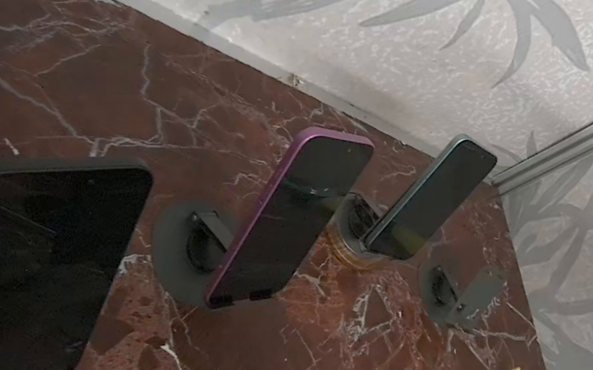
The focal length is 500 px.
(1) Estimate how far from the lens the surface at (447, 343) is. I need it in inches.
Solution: 23.0 in
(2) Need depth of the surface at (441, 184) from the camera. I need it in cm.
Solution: 46.1 cm
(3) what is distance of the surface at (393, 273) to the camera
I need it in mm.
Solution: 575 mm
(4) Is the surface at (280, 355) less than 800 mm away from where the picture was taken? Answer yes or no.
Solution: yes
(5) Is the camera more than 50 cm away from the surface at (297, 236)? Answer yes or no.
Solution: no
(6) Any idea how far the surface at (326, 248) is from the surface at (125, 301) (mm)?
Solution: 201 mm
